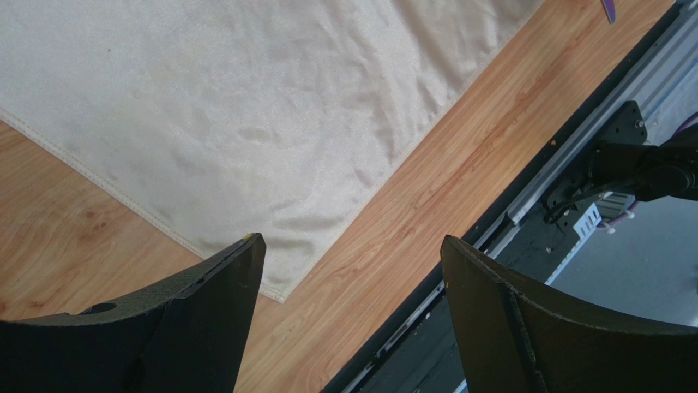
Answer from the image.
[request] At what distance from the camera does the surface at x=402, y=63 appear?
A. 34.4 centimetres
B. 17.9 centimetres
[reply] A
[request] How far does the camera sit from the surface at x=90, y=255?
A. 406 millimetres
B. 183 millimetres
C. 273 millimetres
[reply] C
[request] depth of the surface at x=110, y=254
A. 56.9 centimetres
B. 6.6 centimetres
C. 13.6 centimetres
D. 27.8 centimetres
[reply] D
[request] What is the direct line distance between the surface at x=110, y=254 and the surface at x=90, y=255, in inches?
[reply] 0.5 inches
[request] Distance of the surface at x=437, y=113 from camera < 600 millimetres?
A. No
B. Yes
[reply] B
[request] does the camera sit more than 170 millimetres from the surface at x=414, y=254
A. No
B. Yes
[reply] B
